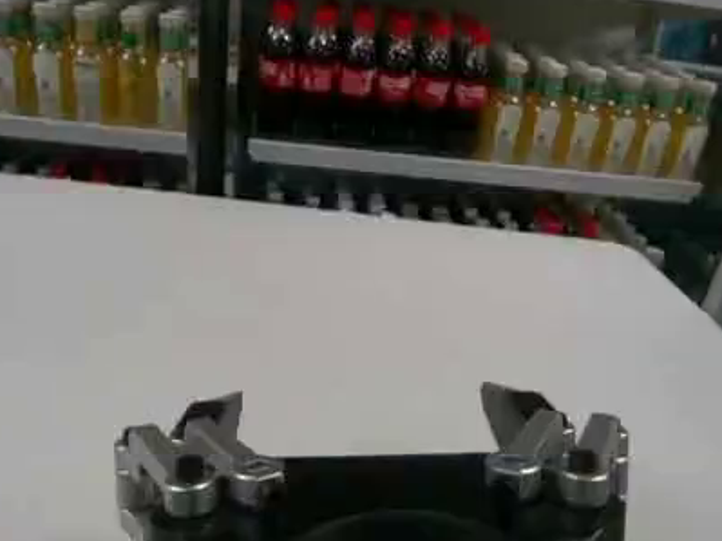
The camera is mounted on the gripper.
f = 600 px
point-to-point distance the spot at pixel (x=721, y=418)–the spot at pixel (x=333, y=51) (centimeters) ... 90.1
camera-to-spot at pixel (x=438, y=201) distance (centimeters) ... 138.9
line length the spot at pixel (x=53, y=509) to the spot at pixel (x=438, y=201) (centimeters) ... 120.2
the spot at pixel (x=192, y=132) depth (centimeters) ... 103.4
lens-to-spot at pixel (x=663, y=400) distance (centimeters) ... 40.3
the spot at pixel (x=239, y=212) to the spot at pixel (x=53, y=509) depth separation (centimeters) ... 34.5
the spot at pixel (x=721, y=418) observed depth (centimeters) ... 39.2
